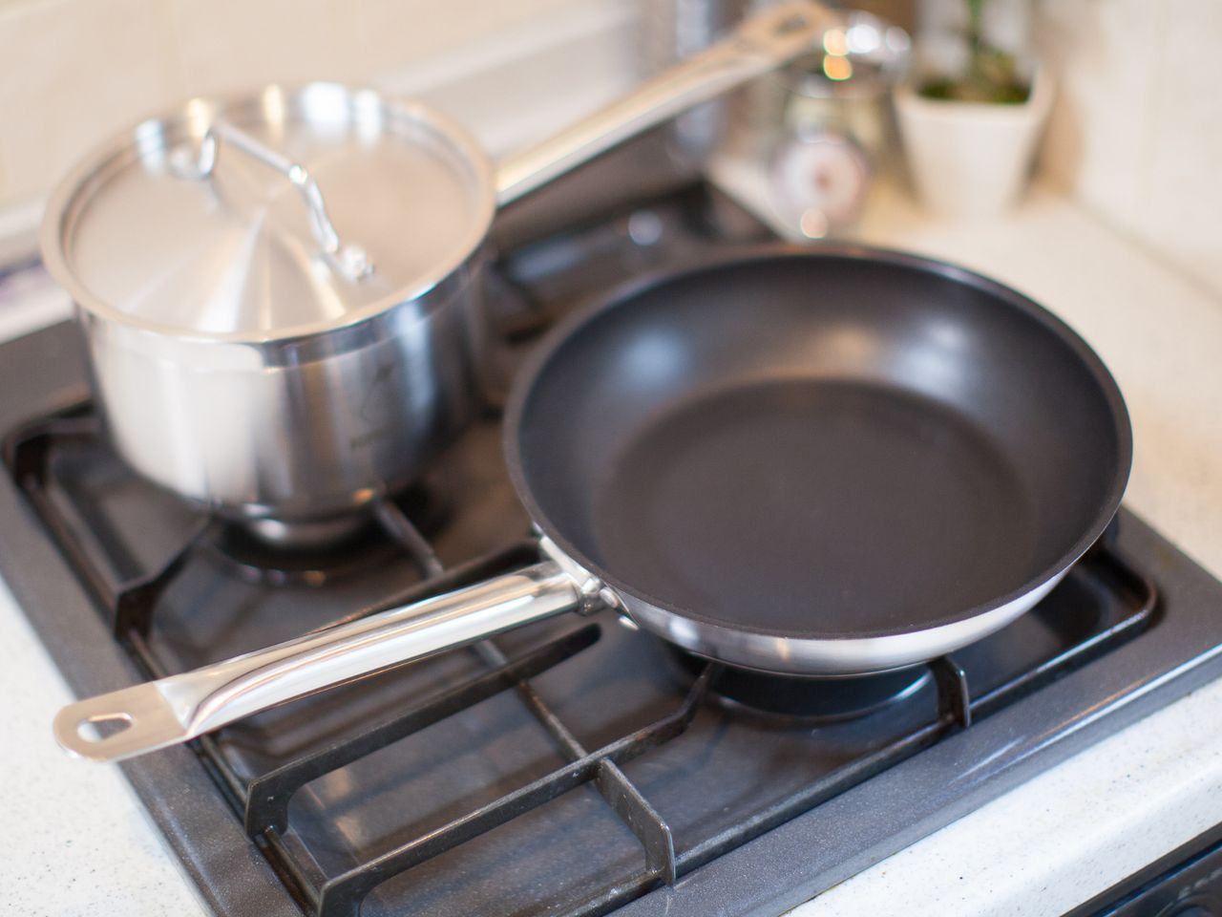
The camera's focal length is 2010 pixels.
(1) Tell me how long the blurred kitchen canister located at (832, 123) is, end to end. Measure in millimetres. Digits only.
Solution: 118
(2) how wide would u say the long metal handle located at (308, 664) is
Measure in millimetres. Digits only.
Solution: 20
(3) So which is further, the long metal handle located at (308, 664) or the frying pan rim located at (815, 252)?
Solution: frying pan rim
